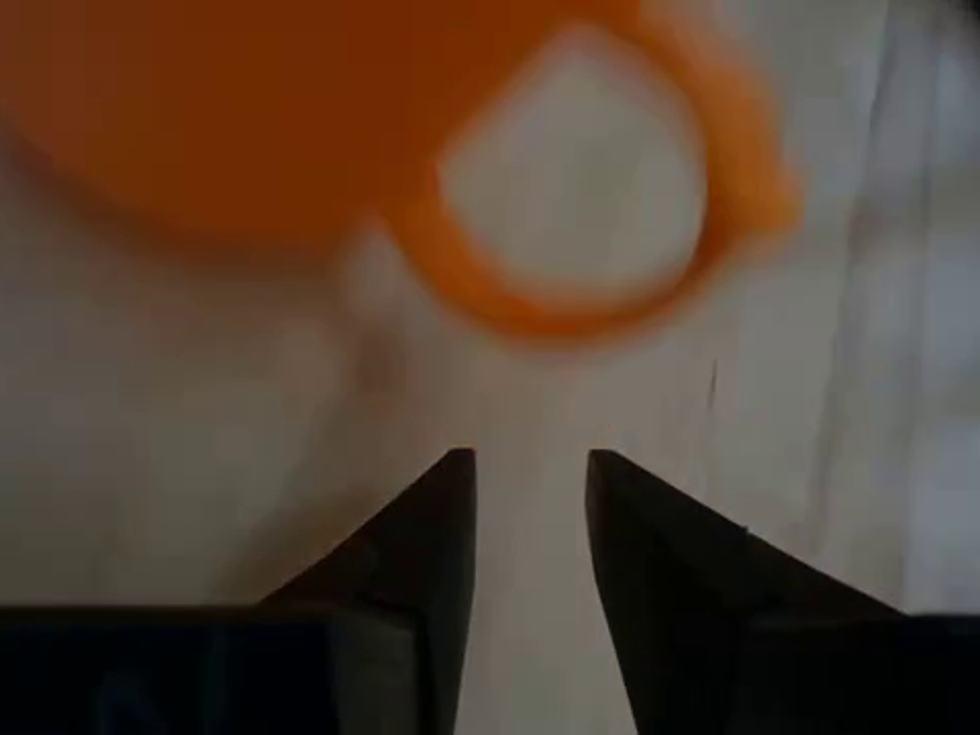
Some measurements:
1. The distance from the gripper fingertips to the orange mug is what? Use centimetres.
8.5
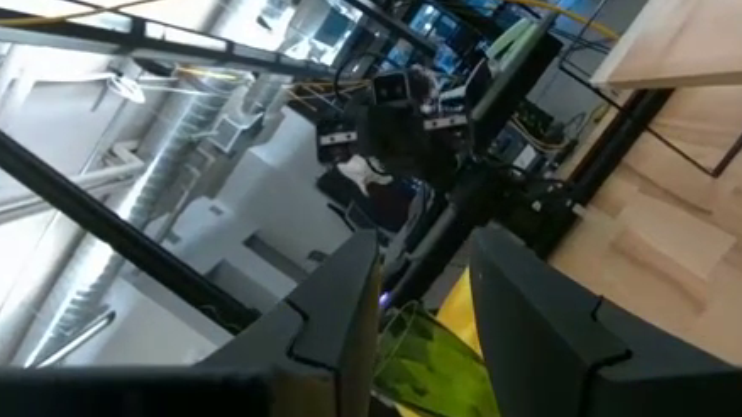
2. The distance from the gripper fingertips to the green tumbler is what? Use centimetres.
42.0
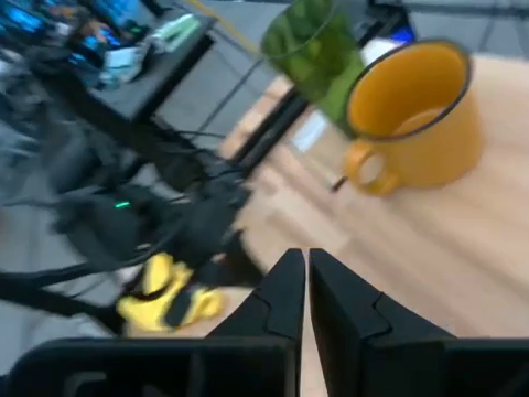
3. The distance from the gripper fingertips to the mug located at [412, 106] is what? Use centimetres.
30.6
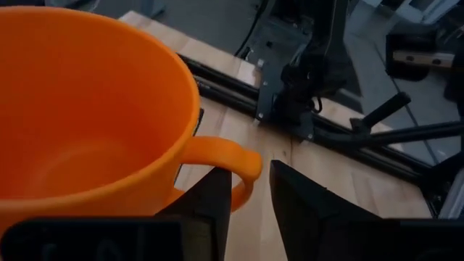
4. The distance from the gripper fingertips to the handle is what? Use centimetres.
2.4
